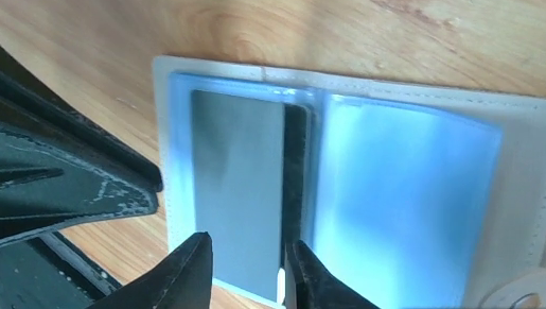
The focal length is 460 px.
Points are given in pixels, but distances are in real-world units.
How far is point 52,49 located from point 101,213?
0.419 ft

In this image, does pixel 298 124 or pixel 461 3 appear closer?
pixel 461 3

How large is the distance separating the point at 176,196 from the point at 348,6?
0.389ft

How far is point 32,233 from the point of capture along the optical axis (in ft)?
0.529

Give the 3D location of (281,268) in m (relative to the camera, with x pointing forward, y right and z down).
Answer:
(0.187, 0.003, 0.047)

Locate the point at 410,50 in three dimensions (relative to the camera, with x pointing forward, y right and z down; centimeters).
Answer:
(14.5, 4.3, -3.2)

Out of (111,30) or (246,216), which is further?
(111,30)

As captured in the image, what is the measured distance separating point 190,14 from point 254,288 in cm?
11.9

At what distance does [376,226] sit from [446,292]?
3.2 centimetres

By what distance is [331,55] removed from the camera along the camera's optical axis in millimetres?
160

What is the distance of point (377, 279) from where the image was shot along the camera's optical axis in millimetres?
159

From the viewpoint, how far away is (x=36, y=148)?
0.146m

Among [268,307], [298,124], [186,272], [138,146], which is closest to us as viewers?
[186,272]

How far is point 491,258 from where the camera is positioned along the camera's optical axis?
14.6 cm

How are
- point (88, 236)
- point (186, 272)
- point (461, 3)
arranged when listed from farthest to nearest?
point (88, 236) > point (461, 3) > point (186, 272)

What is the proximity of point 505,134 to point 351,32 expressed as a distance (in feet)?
0.189

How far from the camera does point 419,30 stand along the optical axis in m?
0.142

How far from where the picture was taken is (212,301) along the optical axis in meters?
0.229

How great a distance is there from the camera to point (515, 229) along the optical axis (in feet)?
0.457

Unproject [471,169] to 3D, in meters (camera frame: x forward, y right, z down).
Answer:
(0.138, 0.060, 0.005)

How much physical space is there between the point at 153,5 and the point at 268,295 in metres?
0.135

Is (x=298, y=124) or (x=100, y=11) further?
(x=100, y=11)

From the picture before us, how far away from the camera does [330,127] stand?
0.159m
